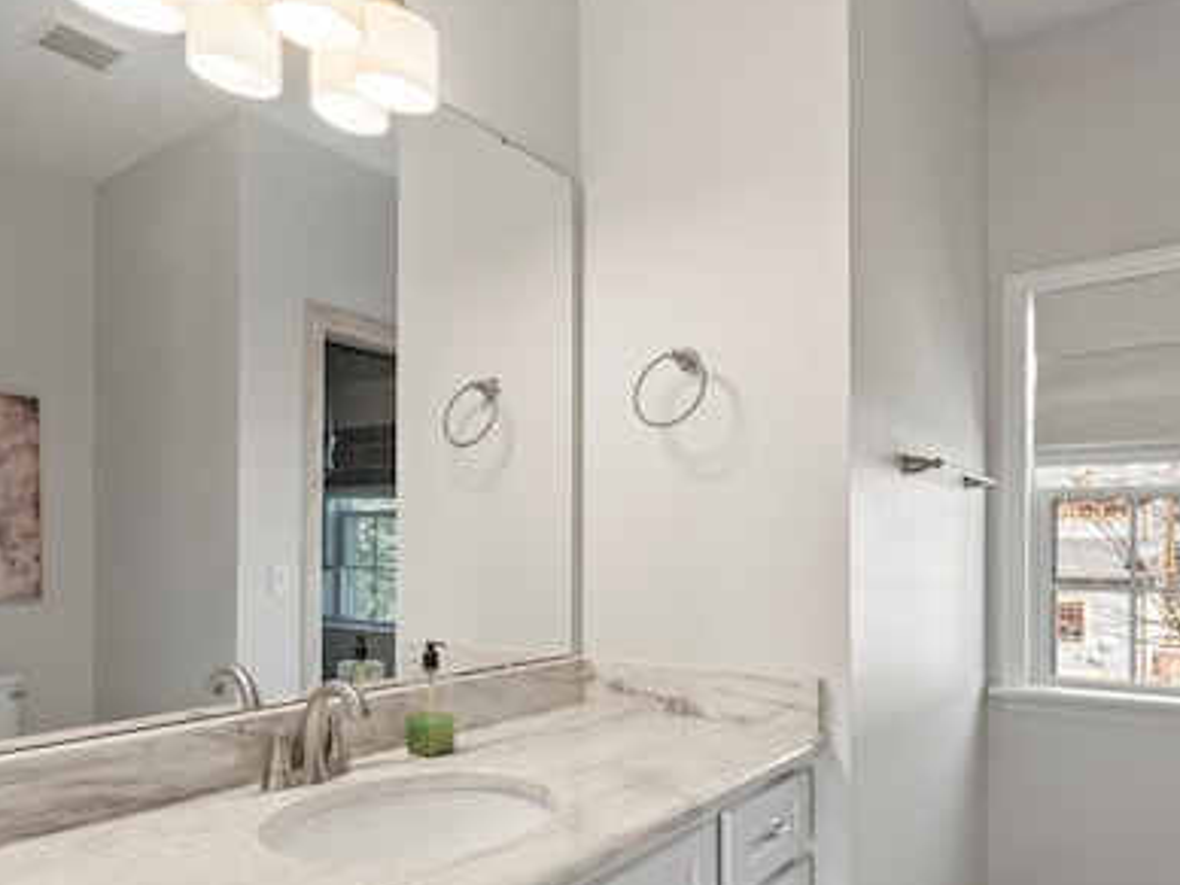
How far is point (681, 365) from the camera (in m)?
1.897
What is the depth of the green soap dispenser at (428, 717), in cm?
152.3
